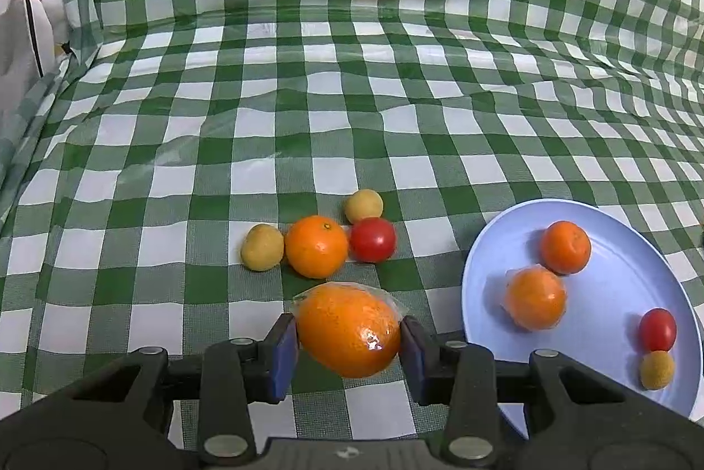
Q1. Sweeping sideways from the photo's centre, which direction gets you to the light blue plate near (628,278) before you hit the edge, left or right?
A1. right

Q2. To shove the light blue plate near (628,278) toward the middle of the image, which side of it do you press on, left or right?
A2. right

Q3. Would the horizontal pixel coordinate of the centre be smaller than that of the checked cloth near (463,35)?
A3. yes

